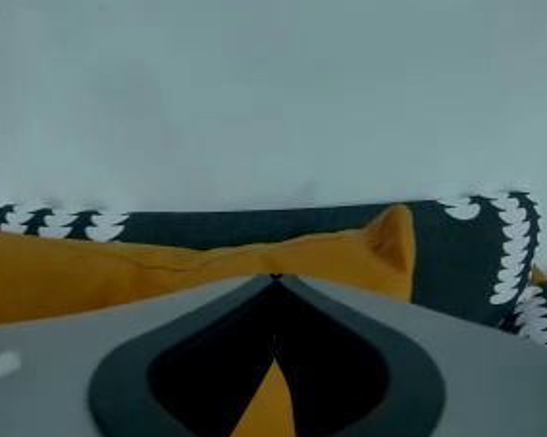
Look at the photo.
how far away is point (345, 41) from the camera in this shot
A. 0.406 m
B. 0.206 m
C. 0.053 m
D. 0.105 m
B
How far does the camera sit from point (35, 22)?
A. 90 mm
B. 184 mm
B
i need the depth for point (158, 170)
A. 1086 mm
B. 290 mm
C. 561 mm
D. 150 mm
B
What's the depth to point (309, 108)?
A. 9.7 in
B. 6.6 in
A
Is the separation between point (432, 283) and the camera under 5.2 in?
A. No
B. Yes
A
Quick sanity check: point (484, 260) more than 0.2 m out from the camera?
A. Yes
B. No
A
